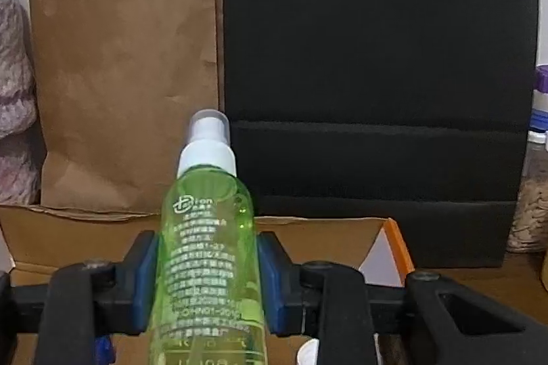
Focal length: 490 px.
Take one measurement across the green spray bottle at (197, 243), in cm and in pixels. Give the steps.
Real size ≈ 2.5 cm
Opposite edges: (158, 243), (257, 243)
Apparent size = 257 - 158 = 99 px
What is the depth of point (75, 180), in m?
0.501
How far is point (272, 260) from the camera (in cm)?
11.1
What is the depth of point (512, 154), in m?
0.341
